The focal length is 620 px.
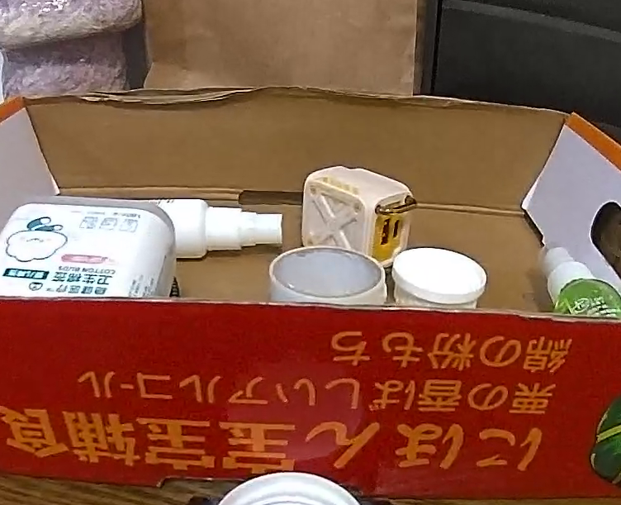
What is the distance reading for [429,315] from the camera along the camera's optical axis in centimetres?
13.6

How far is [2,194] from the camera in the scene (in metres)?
0.30

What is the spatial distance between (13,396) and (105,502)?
4.3cm

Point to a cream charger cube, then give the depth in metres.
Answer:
[358,214], 0.272 metres

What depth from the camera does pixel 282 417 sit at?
0.498ft

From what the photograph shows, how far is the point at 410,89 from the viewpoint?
0.42m

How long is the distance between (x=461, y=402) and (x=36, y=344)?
0.11 metres

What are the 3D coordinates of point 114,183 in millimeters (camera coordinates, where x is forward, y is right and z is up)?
(363, -118, 44)

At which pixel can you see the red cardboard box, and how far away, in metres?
(214,400), 0.148 metres

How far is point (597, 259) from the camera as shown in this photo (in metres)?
0.27

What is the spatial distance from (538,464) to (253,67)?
348mm

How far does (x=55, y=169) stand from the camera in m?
0.35

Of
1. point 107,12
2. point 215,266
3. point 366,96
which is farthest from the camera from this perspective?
point 107,12

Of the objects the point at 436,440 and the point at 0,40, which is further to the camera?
the point at 0,40

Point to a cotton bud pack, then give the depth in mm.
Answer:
(78,264), 180 mm

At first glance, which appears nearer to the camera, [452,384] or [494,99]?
[452,384]

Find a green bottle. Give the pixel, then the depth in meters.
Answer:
(585, 297), 0.229 meters

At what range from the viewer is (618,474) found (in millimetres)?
164

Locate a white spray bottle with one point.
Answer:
(218,226)

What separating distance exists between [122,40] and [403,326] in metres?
0.41

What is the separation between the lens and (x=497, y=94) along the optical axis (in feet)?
1.21

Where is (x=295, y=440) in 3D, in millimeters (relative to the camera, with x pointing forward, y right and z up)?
(156, -4, -49)
